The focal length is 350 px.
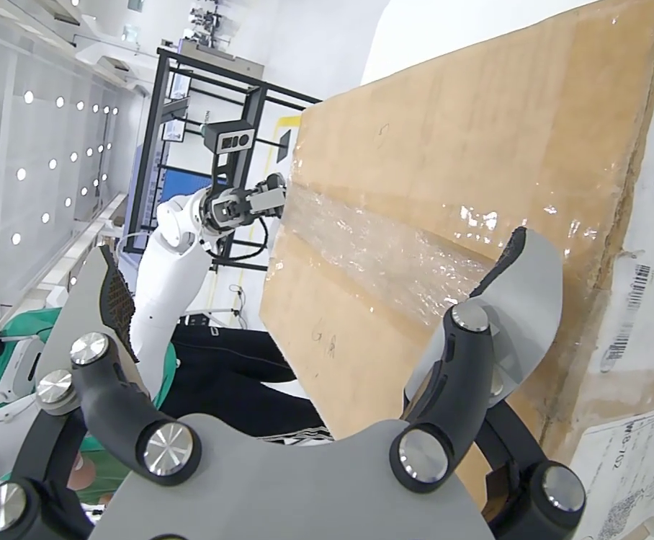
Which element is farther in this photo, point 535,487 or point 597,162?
point 597,162

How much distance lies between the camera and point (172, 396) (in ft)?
3.28

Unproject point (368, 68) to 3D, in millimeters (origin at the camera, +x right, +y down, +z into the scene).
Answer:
(66, -349, 562)

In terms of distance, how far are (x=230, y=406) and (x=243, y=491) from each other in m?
1.12

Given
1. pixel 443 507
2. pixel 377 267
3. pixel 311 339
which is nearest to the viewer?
pixel 443 507

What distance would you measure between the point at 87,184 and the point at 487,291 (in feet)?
20.99

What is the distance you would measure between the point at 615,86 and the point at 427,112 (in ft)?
0.31

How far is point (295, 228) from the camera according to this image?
0.35 m

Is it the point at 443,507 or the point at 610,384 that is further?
the point at 610,384

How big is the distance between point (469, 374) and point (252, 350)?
1151mm

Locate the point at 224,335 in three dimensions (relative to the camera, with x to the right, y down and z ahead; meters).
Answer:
(-0.355, 0.216, 1.156)

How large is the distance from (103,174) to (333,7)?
4504 mm

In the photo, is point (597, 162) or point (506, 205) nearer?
point (597, 162)

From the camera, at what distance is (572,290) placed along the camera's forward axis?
0.12 metres

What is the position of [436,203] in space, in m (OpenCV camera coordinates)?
(0.052, -0.033, 0.174)

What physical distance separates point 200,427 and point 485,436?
6.6 centimetres

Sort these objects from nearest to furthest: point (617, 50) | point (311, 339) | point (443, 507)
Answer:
point (443, 507) → point (617, 50) → point (311, 339)

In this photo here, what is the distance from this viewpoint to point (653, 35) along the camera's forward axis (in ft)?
0.30

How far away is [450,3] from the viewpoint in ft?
1.28

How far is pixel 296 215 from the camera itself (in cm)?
35.2

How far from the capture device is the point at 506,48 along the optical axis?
13.5 cm

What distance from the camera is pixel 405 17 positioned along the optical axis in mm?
474

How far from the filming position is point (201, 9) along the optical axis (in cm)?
417.4
